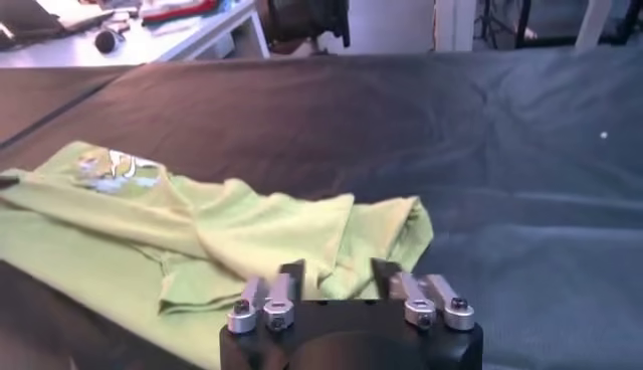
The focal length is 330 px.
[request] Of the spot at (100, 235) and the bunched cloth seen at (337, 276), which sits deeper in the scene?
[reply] the spot at (100, 235)
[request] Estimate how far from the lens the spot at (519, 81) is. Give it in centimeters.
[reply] 44.8 centimeters
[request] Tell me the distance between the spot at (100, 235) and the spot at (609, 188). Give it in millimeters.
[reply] 522 millimeters
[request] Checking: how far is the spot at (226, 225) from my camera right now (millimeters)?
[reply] 325 millimeters
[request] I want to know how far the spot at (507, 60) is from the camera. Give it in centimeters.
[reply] 49.2 centimeters
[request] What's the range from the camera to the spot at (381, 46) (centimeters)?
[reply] 255.3 centimeters
